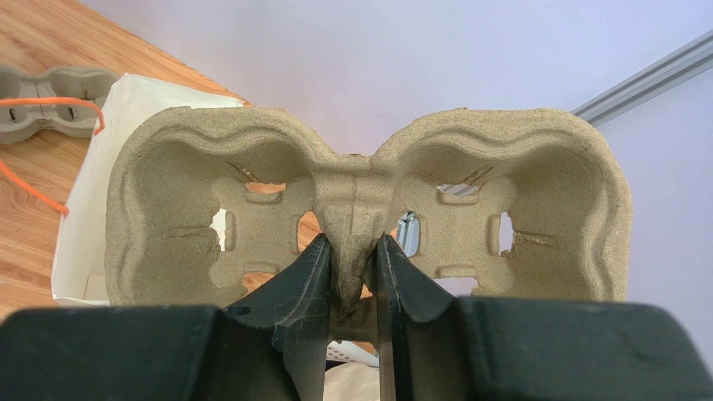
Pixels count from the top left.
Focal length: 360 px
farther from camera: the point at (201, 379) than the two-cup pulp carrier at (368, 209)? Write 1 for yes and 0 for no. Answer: 0
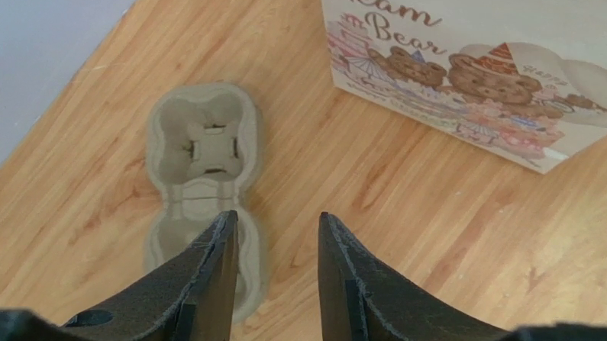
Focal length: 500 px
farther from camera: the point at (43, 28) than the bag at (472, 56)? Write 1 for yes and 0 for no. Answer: 1
